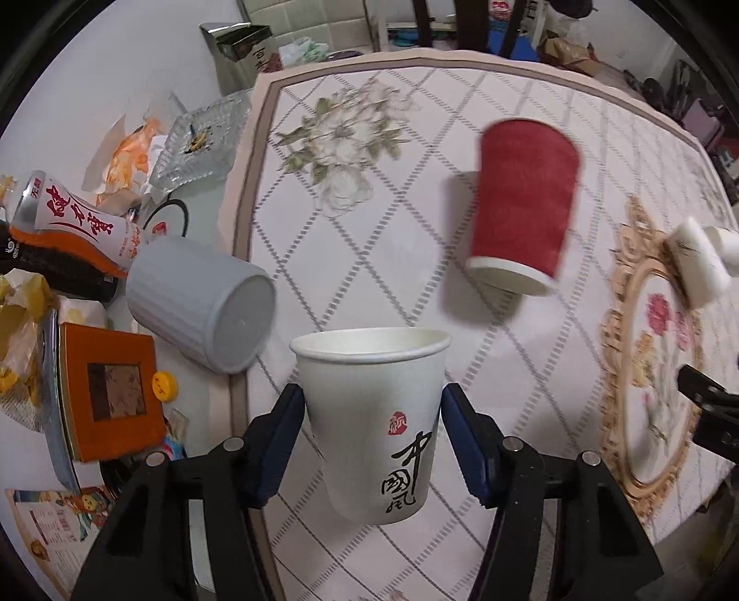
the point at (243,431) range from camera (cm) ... 20.2
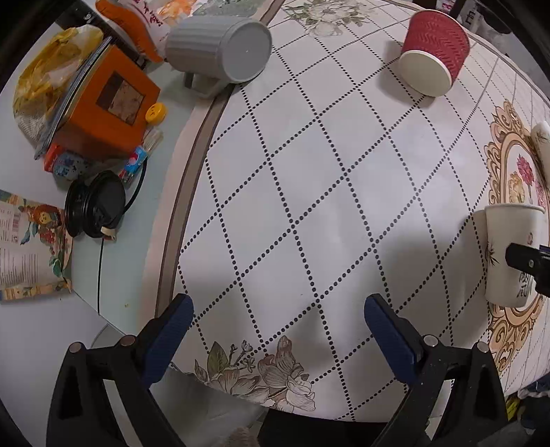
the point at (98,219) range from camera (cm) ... 20.8
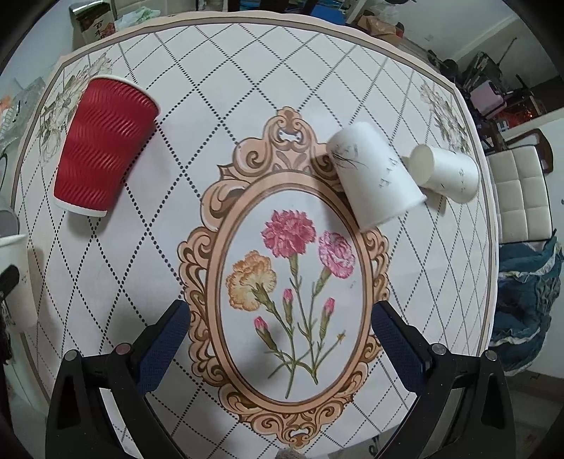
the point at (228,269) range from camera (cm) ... 18.0
